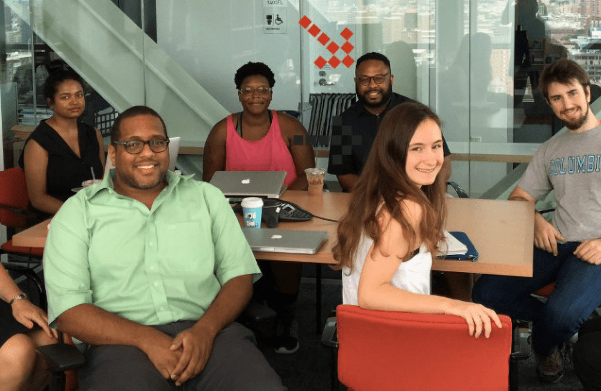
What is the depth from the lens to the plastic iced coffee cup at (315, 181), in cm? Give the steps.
Edges: (314, 167), (314, 195)
True size parallel to the image plane: about 13.4 cm
Size in pixels = 195 - 167 = 28 px
Focal length: about 820 px
Depth = focal length * true size / size in pixels = 820 * 13.4 / 28 = 392.4 cm
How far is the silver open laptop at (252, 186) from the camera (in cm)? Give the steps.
Edges: (210, 183), (283, 184)
True size parallel to the image plane: about 34.2 cm
Size in pixels = sqrt((283 - 210)^2 + (184 - 183)^2) = 73 px
Depth = focal length * true size / size in pixels = 820 * 34.2 / 73 = 384.2 cm
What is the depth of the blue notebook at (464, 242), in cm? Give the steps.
Edges: (437, 255), (478, 255)
True size parallel to the image plane: about 14.2 cm
Size in pixels = 478 - 437 = 41 px
Depth = focal length * true size / size in pixels = 820 * 14.2 / 41 = 284.0 cm
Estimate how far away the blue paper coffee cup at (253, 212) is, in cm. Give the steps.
Edges: (252, 197), (252, 228)
True size parallel to the image plane: about 12.7 cm
Size in pixels = 228 - 197 = 31 px
Depth = focal length * true size / size in pixels = 820 * 12.7 / 31 = 335.9 cm
